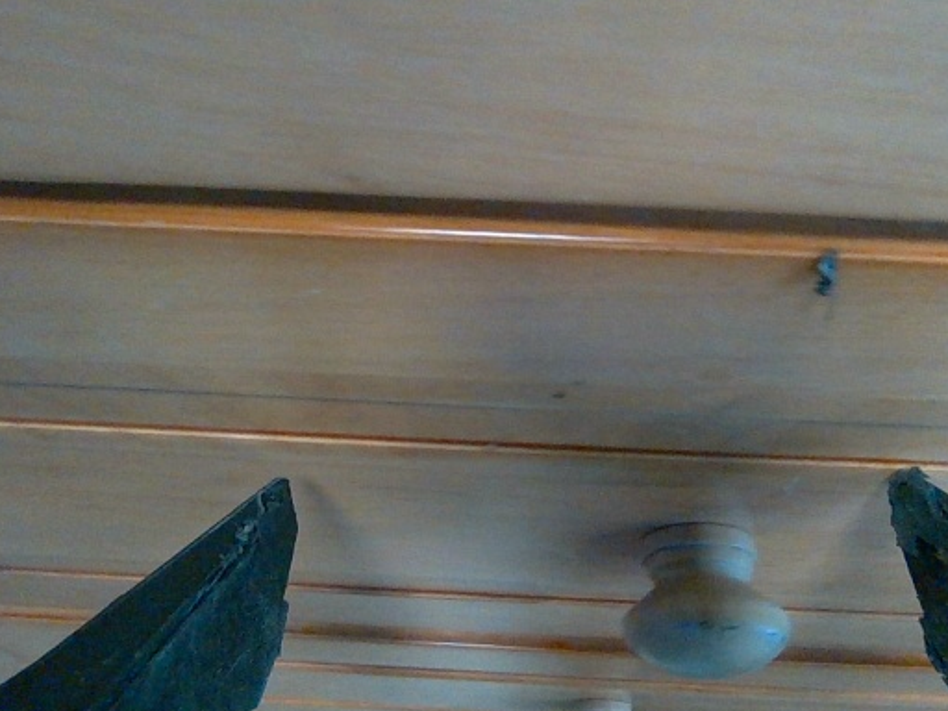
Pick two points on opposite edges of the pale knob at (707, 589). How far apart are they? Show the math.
Physical size ≈ 2.4 cm
Opposite edges: (707, 521), (707, 678)
Apparent size = 678 − 521 = 157 px
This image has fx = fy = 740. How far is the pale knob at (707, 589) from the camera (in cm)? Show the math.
Distance = focal length × physical size ÷ apparent size = 740 × 2.4 ÷ 157 = 11.3 cm
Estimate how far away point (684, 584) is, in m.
0.109
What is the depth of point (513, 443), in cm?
9.3
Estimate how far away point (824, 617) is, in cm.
13.9
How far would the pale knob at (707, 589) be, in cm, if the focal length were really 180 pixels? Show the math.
Distance = focal length × physical size ÷ apparent size = 180 × 2.4 ÷ 157 = 2.8 cm
